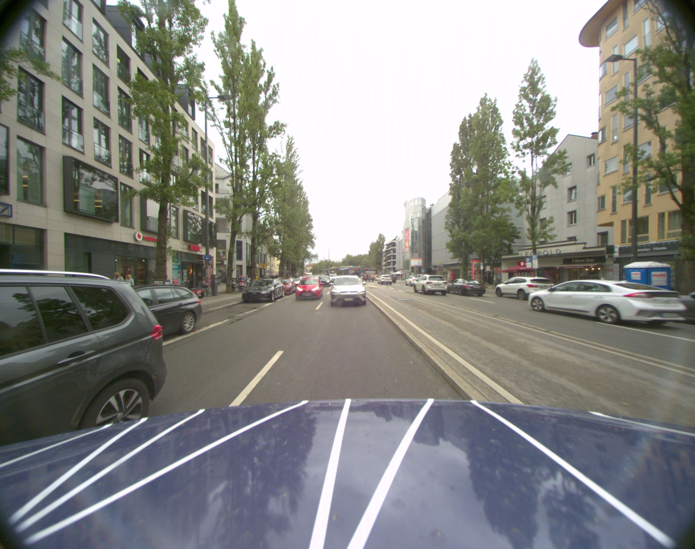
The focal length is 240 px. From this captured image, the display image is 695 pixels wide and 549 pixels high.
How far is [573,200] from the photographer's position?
105ft

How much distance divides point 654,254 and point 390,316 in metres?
23.7

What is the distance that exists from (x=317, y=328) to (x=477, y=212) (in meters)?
31.4

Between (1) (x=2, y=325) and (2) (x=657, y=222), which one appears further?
(2) (x=657, y=222)

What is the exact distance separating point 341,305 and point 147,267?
59.1 feet

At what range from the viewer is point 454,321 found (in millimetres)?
8046

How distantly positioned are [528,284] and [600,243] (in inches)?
901

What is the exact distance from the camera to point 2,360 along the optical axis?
6.27 feet

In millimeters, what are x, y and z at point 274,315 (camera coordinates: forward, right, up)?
(10537, -3186, -1654)

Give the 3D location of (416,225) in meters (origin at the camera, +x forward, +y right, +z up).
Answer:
(68.01, 18.75, 14.38)

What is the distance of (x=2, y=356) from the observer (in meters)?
1.87

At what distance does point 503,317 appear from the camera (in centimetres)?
948

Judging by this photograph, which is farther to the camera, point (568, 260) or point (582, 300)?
point (568, 260)

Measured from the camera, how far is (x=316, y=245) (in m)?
77.3

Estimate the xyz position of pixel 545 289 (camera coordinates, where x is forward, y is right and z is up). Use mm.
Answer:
(15430, 12428, -786)

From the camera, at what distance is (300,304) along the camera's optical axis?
48.2 feet

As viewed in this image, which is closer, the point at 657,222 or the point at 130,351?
the point at 130,351

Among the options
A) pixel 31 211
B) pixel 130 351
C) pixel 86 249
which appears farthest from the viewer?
pixel 86 249

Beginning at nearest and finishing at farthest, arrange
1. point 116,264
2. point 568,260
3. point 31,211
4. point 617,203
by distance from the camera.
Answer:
point 31,211 < point 116,264 < point 617,203 < point 568,260

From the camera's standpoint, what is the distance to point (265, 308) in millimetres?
12609

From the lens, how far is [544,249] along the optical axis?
1279 inches

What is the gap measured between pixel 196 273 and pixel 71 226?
564 inches

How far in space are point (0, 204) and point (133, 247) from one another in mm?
7893
